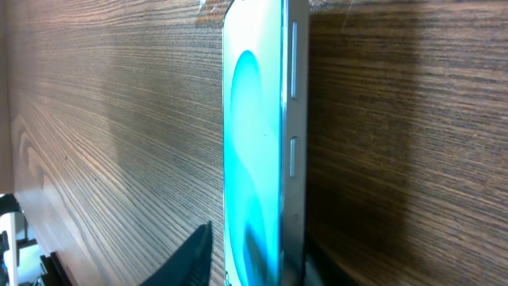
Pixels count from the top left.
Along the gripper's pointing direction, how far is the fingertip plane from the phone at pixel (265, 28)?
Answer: roughly 0.010 meters
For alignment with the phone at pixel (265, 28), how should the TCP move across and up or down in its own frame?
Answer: 0.004 meters right, then 0.070 meters up
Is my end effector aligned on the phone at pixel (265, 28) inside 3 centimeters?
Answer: no
